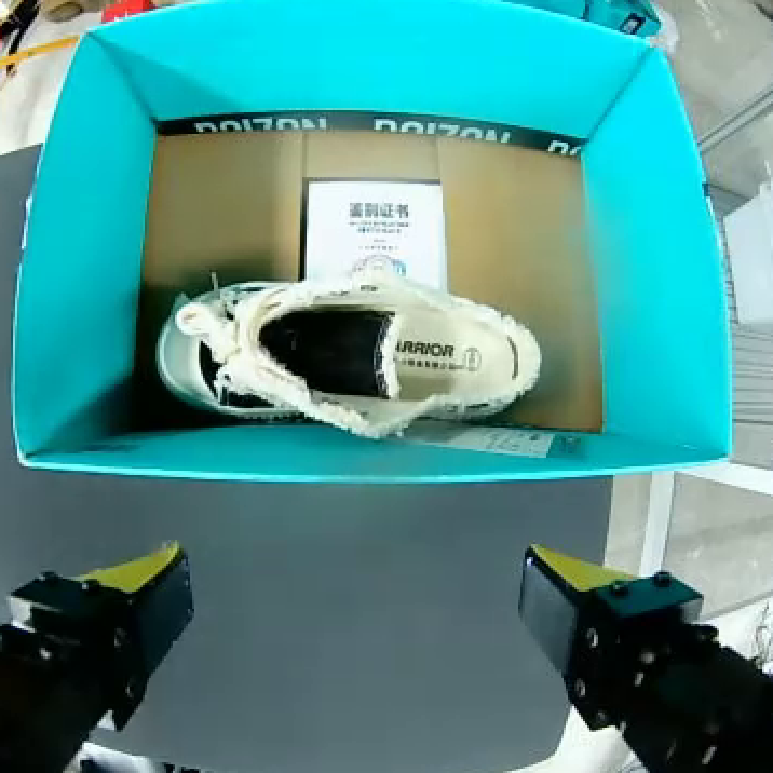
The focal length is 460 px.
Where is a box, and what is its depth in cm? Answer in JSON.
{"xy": [100, 232], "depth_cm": 27.0}
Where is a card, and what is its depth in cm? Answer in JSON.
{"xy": [376, 236], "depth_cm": 34.7}
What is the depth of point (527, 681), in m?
0.354
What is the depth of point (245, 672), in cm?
35.1
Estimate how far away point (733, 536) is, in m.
0.969
